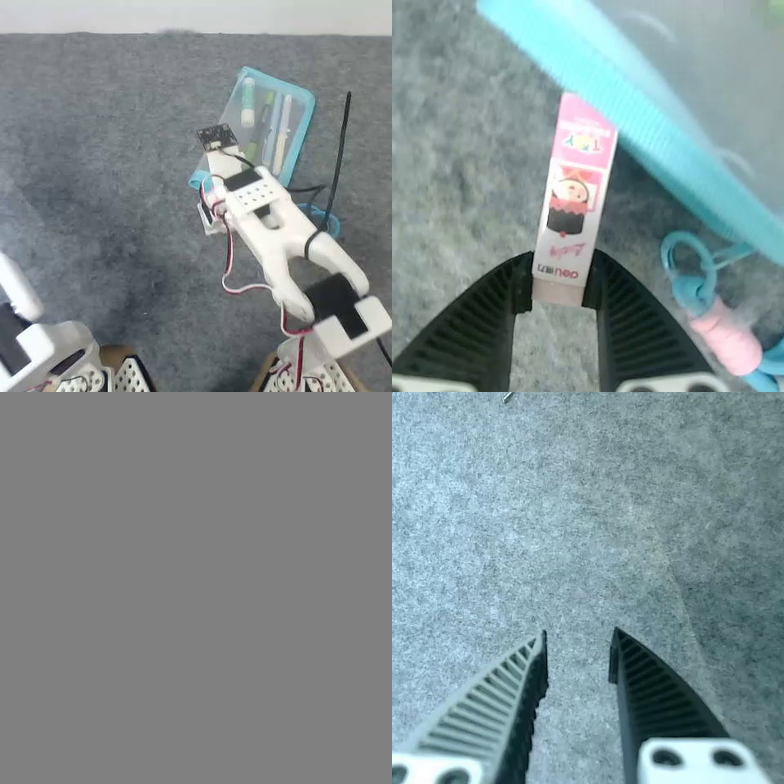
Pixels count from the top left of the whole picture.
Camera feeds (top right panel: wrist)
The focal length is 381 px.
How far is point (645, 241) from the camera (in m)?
0.14
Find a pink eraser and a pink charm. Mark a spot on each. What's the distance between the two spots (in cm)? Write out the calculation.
Pink eraser: pixel (572, 204), depth ≈ 10.6 cm
Pink charm: pixel (724, 337), depth ≈ 13.5 cm
Difference across the image ≈ 7.1 cm
Depth difference = 13.5 - 10.6 = 2.9 cm
Distance = √(difference across the image² + depth difference²) = √(7.1² + 2.9²) = 7.7 cm
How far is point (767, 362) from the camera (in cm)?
14.3
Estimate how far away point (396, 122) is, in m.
0.13
